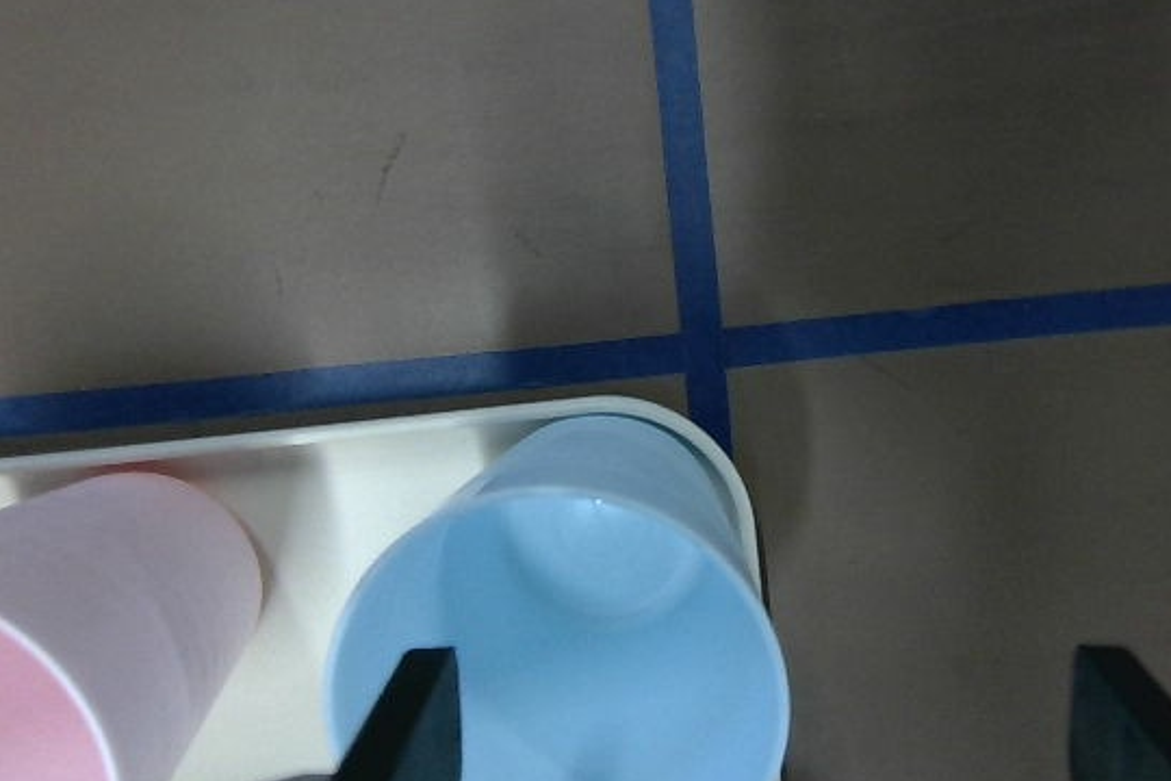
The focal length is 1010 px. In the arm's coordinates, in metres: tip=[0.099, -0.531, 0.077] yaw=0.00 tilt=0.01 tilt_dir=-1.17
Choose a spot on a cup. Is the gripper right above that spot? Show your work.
Cup: pixel (584, 580)
Going straight down, the gripper lands at: (769, 631)
Offset right in the picture ~ -0.041 m
Offset up in the picture ~ -0.020 m, after correcting for the viewing angle (in raw pixels, the point is above the landing spot)
Picture right, in the arm's axes = (cos(yaw), sin(yaw)) = (cos(0.00), sin(0.00)) = (1.000, 0.000)
Picture up, in the arm's axes = (-sin(yaw), cos(yaw)) = (0.000, 1.000)
Move = offset right * picture right + offset up * picture up = -0.041 * (1.000, 0.000) + (-0.020) * (0.000, 1.000) = (-0.041, -0.020) m
Goal = tip + move = (0.099, -0.531) + (-0.041, -0.020) = (0.058, -0.551) m
Length of the move = sqrt((-0.041)**2 + (-0.020)**2) = 0.046 m
Lined up (within 0.02 m)? 0.046 >= 0.02, so no
